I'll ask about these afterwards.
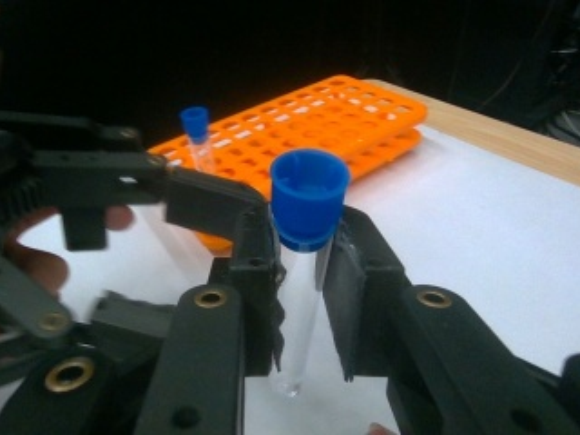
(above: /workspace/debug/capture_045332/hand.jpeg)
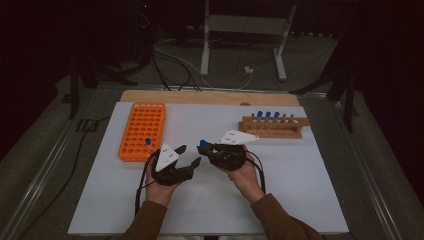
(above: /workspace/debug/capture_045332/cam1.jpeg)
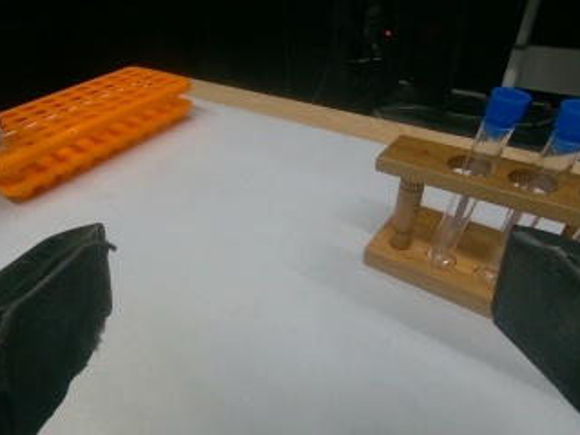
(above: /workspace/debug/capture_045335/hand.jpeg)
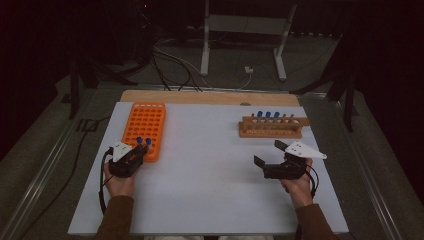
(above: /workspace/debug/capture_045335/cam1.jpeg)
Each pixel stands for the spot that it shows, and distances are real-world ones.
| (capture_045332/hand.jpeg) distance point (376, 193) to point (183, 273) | 18.0 cm |
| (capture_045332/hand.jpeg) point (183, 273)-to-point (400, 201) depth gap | 4.7 cm |
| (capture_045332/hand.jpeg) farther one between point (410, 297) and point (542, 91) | point (542, 91) |
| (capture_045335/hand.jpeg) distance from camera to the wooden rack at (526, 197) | 19.3 cm |
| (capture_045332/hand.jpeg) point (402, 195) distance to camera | 35.1 cm |
